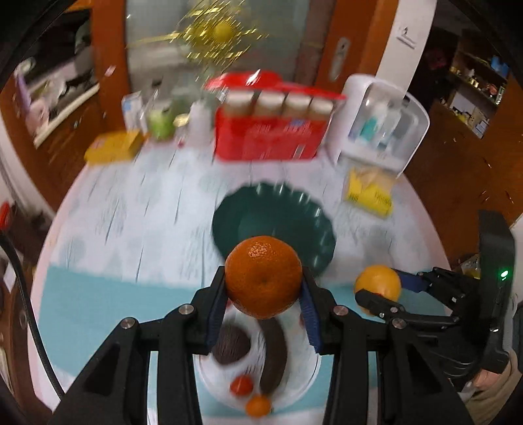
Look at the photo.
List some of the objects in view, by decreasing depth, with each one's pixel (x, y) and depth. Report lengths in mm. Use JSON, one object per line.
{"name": "white plastic storage box", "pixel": [381, 125], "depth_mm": 474}
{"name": "red package", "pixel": [248, 138], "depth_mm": 438}
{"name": "yellow tissue pack", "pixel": [369, 188], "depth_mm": 435}
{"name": "yellow tissue pack", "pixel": [108, 147], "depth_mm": 434}
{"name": "yellow box", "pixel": [372, 197], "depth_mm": 432}
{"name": "dark green scalloped bowl", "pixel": [282, 212], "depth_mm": 423}
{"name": "white plate", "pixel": [302, 365], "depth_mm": 260}
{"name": "dark brown elongated vegetable", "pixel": [275, 364], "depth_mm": 235}
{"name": "dark avocado", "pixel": [233, 343], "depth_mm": 227}
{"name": "red cherry tomato", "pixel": [243, 385], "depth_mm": 214}

